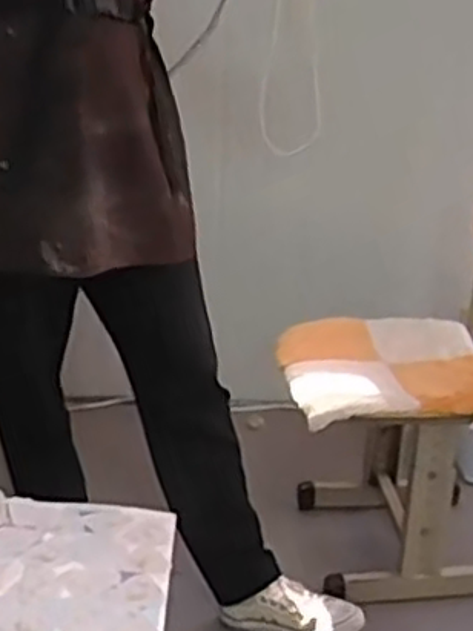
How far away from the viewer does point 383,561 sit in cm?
183.9

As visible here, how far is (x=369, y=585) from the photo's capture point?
1.683 metres

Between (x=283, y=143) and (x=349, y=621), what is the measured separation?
1.016m

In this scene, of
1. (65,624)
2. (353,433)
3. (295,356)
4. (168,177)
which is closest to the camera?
(65,624)

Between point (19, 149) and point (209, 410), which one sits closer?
point (19, 149)

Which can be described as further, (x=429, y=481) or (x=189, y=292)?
(x=429, y=481)

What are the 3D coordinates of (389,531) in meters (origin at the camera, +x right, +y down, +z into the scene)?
(0.314, 0.443, 1.849)

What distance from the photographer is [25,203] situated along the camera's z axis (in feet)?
4.087

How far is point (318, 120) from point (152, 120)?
728 mm

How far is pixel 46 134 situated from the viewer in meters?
1.227

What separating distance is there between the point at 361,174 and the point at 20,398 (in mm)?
917

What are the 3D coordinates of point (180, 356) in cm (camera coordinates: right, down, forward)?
(-9.1, 6.8, 148.6)

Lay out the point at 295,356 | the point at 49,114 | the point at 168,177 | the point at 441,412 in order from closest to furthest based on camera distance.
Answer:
the point at 49,114, the point at 168,177, the point at 441,412, the point at 295,356

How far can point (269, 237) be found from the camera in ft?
6.899

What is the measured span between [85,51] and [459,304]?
1117 mm

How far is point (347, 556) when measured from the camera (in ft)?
6.107

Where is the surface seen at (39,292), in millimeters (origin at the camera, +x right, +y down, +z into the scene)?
(-308, -36, 1419)

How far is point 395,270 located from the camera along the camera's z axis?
201.9cm

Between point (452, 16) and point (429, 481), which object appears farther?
point (452, 16)

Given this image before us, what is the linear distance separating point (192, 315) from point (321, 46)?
79.2 centimetres

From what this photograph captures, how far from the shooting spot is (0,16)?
3.909ft

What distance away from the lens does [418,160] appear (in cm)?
190.8

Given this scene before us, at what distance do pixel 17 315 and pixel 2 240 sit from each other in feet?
0.606
